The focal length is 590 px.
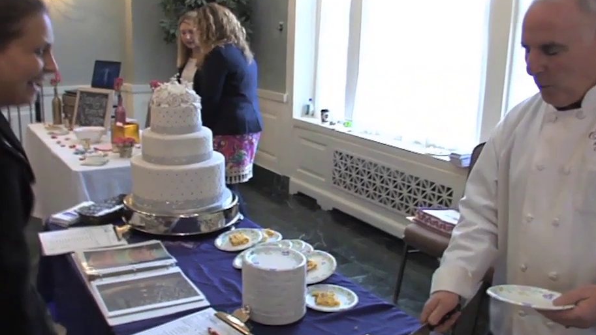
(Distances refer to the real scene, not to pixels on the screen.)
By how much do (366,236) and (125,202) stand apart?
7.77ft

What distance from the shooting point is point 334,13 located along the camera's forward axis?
15.3 ft

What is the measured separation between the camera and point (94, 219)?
2.02 meters

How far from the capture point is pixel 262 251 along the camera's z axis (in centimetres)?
142

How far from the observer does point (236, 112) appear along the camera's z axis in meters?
3.23

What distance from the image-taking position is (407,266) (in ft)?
11.6

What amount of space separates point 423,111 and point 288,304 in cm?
268

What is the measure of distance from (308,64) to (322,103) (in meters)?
0.34

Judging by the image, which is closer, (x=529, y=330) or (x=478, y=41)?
(x=529, y=330)

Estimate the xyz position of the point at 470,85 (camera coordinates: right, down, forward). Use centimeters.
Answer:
(101, -48, 351)

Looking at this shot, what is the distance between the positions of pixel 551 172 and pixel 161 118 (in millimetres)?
1197

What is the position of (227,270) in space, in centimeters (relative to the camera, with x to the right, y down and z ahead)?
(-20, 29, 165)

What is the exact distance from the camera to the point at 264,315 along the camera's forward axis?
1.35m

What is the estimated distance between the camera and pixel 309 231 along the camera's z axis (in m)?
4.12

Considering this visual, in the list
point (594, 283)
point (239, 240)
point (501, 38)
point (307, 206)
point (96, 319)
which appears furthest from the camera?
point (307, 206)

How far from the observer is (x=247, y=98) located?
3.29 m

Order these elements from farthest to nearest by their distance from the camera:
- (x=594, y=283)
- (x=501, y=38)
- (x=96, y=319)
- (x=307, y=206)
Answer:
(x=307, y=206), (x=501, y=38), (x=96, y=319), (x=594, y=283)

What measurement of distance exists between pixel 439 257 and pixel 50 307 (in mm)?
1646

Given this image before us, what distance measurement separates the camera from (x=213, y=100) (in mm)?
3173

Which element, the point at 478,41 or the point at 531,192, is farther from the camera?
the point at 478,41

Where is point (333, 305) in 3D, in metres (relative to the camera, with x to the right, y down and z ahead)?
(0.09, 0.34, 1.45)

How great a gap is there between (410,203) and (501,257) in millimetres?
2442

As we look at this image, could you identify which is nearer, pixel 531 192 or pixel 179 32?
pixel 531 192
